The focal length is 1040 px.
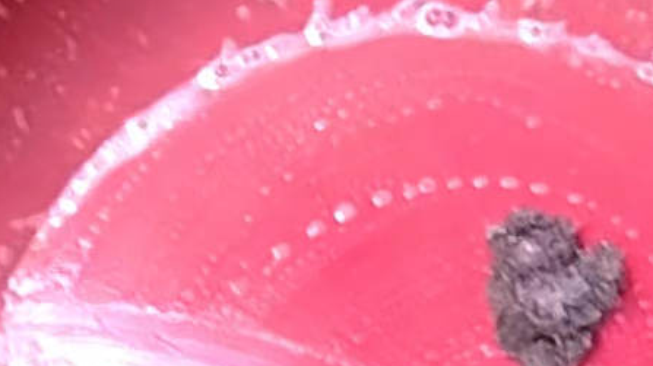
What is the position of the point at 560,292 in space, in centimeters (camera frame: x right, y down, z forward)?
(11.2, 5.3, 49.1)

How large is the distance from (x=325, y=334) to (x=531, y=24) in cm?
21.3

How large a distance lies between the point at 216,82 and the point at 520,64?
0.562 feet

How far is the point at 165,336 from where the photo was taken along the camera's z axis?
54.7 cm

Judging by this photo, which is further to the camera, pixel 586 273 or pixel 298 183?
pixel 298 183

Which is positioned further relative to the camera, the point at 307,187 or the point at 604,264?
the point at 307,187

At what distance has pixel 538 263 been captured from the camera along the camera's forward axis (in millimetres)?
501

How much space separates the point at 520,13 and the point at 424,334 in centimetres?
19.5

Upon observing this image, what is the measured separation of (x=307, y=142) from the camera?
577 mm

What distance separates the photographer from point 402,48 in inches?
23.27

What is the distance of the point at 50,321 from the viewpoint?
552 mm

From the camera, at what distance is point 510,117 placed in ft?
1.88

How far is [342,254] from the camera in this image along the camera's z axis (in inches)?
21.82

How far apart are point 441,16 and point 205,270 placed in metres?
0.20

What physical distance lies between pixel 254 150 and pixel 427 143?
0.10 meters

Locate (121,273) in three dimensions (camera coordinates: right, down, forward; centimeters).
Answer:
(-10.7, 4.7, 55.8)

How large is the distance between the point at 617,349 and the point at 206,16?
28.7cm

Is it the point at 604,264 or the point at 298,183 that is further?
the point at 298,183

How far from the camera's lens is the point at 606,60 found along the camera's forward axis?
1.907 feet

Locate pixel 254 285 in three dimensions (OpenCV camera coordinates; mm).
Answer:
(-37, 53, 550)

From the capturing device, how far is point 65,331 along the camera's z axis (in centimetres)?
55.0
